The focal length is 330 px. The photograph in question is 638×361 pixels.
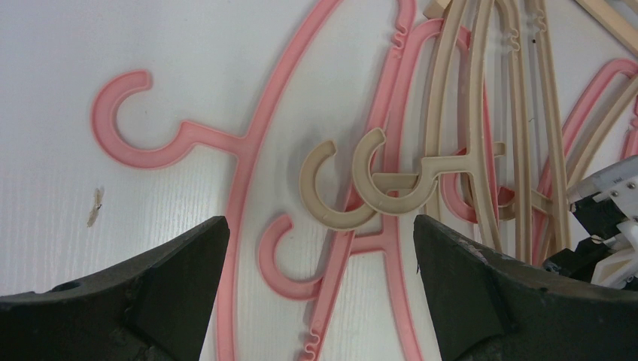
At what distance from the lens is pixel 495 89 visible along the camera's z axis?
336 mm

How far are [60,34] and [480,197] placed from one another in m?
0.385

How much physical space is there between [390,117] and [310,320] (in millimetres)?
197

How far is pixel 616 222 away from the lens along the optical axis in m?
0.181

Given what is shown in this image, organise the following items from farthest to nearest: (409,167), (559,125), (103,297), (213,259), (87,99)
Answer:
(559,125)
(409,167)
(87,99)
(213,259)
(103,297)

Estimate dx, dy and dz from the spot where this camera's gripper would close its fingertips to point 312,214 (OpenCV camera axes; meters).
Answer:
(-0.008, 0.011, 0.137)

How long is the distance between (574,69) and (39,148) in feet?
1.704

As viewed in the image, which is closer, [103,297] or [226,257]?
[103,297]

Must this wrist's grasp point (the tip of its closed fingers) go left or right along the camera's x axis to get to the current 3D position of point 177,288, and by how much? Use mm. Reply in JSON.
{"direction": "left", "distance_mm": 42}

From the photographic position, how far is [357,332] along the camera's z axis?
0.293 metres

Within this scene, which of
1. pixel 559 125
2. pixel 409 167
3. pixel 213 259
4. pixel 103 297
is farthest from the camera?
pixel 559 125

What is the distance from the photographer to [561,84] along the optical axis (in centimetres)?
35.8

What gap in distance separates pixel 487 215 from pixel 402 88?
0.495ft

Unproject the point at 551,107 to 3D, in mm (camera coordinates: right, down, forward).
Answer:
(247, -81, 350)

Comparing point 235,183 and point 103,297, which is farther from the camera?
point 235,183

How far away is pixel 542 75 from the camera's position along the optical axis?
13.79 inches

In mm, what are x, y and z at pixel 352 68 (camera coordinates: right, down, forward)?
(26, -104, 300)

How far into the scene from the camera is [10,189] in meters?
0.234

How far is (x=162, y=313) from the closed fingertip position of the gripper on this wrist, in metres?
0.076

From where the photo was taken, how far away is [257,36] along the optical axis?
0.281 metres

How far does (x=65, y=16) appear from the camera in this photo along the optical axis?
24.7 cm

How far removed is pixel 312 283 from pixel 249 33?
224 millimetres

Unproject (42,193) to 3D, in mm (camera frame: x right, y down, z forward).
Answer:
(-209, 9, 239)

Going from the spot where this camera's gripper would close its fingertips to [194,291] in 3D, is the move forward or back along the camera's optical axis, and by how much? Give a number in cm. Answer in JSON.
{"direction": "back", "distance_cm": 3.9}

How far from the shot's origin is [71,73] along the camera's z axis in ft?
0.809

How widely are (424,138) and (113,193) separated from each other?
27.3 cm

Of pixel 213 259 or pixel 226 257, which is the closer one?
pixel 213 259
